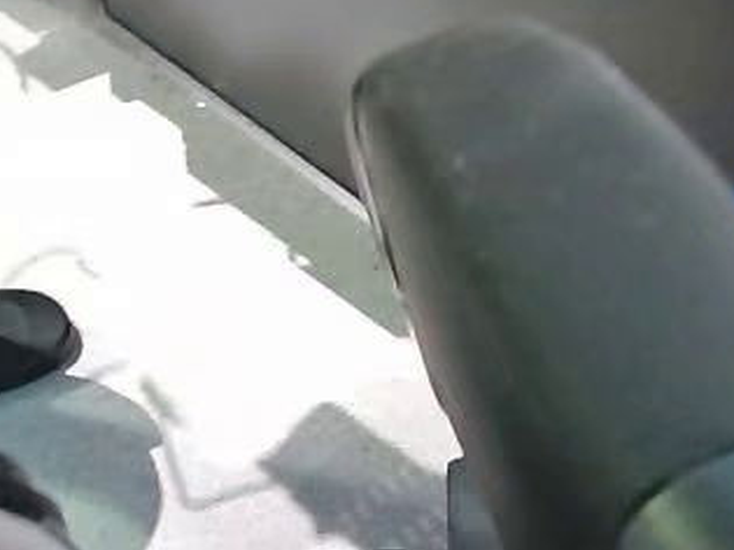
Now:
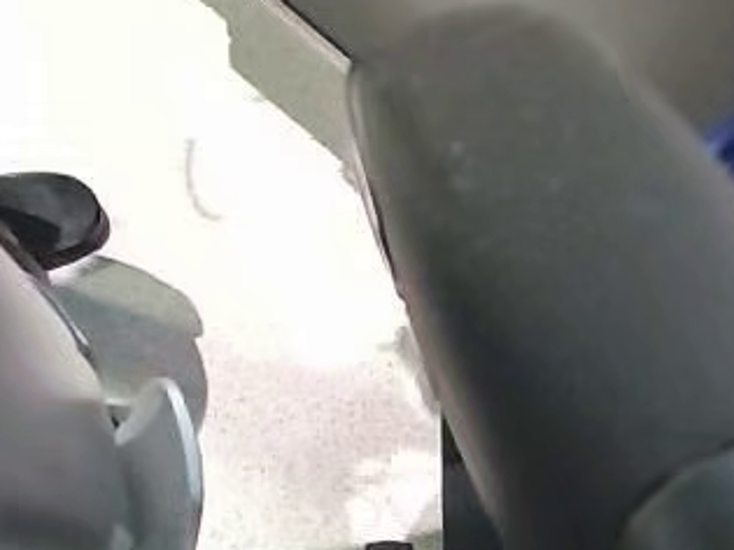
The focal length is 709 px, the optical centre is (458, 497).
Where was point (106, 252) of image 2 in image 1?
[70, 357]
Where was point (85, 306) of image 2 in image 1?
[50, 411]
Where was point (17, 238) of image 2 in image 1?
out of view
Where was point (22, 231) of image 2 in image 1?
out of view
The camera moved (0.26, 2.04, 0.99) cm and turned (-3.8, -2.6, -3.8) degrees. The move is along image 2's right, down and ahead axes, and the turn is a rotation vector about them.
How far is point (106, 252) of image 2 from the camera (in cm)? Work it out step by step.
Match in image 1: (70, 357)
Lens distortion: small
Corrected for the turn = (70, 357) rotated by (3.8, 2.6, 3.8) degrees = (116, 287)
Shift in y = 287 − 252 = 35 px
Pixels from centre = 287 − 497 = -210 px
Depth = (focal length × move down − pixels from centre × move ahead) ÷ shift = (709 × 2.04 − (-210) × 0.99) ÷ 35 = (1446.36 − (-207.9)) ÷ 35 = 1654.26 ÷ 35 = 47.3 cm
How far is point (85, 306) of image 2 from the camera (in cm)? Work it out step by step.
Match in image 1: (50, 411)
Lens distortion: small
Corrected for the turn = (50, 411) rotated by (3.8, 2.6, 3.8) degrees = (95, 340)
Shift in y = 340 − 306 = 34 px
Pixels from centre = 340 − 497 = -157 px
Depth = (focal length × move down − pixels from centre × move ahead) ÷ shift = (709 × 2.04 − (-157) × 0.99) ÷ 34 = (1446.36 − (-155.43)) ÷ 34 = 1601.79 ÷ 34 = 47.1 cm
